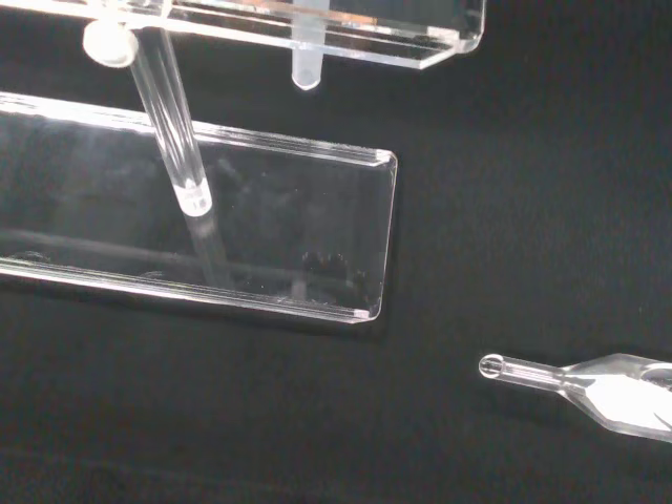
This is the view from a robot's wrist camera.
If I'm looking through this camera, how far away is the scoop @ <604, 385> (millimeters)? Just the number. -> 300
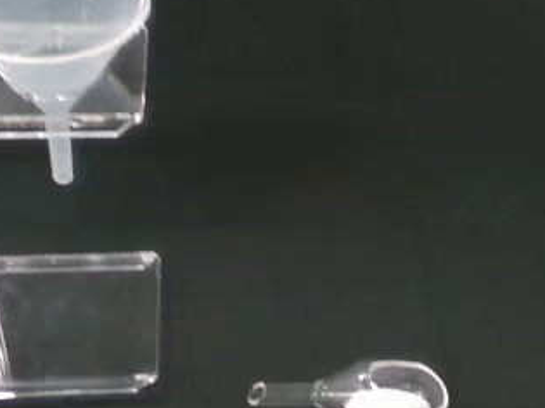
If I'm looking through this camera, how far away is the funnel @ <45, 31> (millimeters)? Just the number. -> 480
